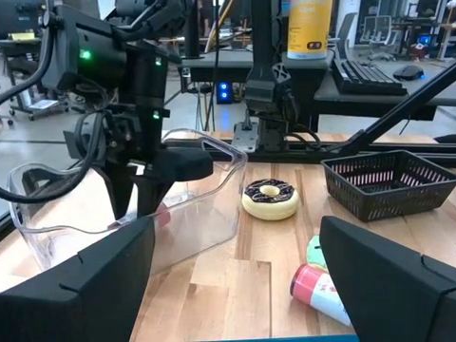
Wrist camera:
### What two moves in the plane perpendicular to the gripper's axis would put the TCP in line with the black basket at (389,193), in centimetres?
The sideways and vertical offset from the gripper's axis to the black basket at (389,193) is 21.6 centimetres to the right and 10.1 centimetres down.

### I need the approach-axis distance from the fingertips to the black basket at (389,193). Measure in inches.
Roughly 10.3 inches ahead of the tips.

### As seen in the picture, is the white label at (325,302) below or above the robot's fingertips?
The white label at (325,302) appears below the robot's fingertips in the picture.

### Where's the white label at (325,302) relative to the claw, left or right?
I'd say right.

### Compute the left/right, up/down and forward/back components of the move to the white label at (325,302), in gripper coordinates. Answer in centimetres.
The fingertips will meet the white label at (325,302) after a gripper-frame move of 9.3 centimetres to the right, 14.8 centimetres down and 12.4 centimetres forward.

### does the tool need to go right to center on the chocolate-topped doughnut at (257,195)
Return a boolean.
true

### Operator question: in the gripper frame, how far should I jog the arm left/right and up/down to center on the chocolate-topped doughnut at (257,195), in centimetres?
The in-plane displacement from the gripper axis to the chocolate-topped doughnut at (257,195) amounts to 5.6 centimetres to the right and 12.4 centimetres down.

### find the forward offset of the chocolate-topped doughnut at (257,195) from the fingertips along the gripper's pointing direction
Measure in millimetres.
309 millimetres.

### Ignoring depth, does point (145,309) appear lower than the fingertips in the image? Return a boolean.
True.

